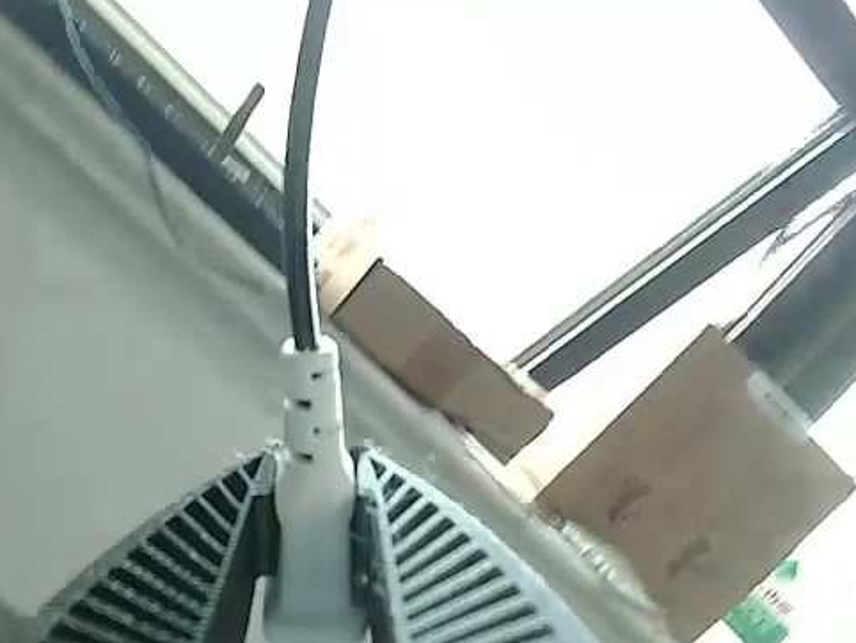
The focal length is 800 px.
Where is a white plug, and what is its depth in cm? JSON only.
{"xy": [311, 613], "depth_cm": 12.2}
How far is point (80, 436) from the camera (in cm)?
62.8
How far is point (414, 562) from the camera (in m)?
0.102
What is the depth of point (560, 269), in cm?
113.9
